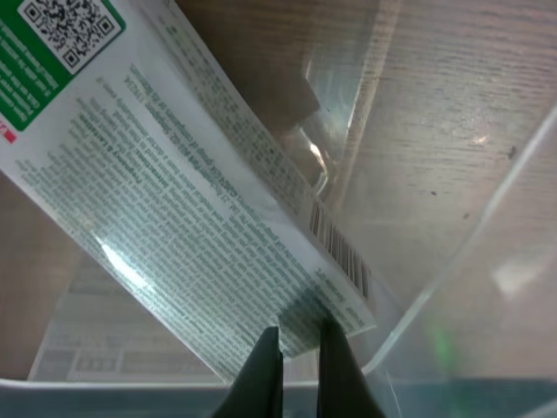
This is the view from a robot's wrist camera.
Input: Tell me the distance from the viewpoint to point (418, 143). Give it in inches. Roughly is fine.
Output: Approximately 5in
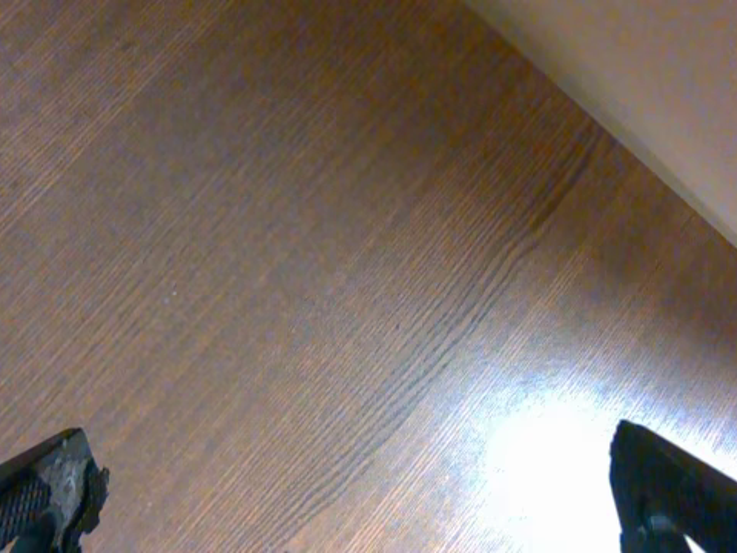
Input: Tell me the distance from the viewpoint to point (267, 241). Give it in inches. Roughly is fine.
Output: Approximately 13in
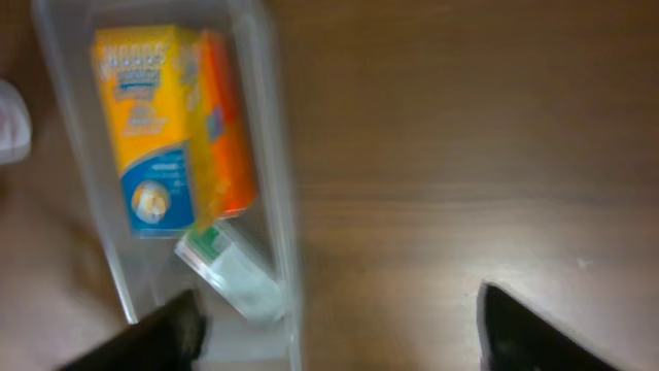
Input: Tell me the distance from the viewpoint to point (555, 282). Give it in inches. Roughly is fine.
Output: Approximately 13in
